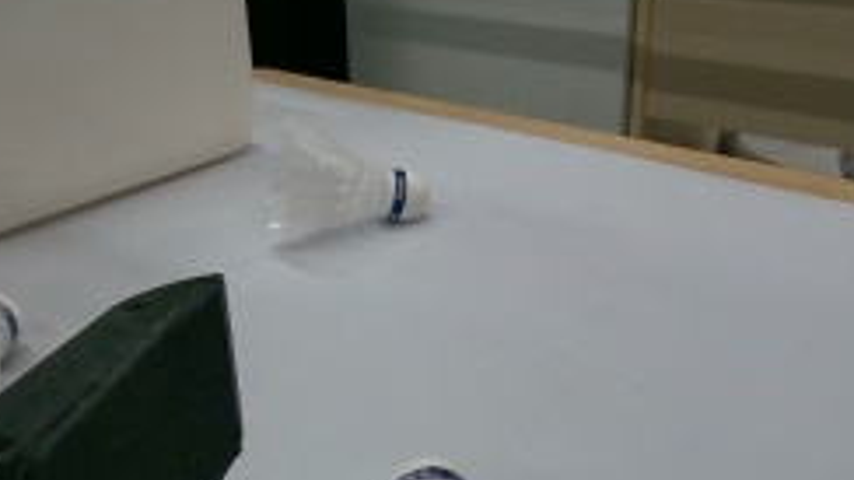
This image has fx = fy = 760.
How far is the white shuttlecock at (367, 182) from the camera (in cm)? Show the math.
True size ≈ 7.6 cm
Edges: (274, 182), (425, 182)
Size in the image = 425 - 274 = 151 px
Depth = focal length × true size / size in the image = 760 × 7.6 / 151 = 38.3 cm
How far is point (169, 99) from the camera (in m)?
0.430
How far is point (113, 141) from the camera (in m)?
0.409
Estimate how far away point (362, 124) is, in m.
0.552
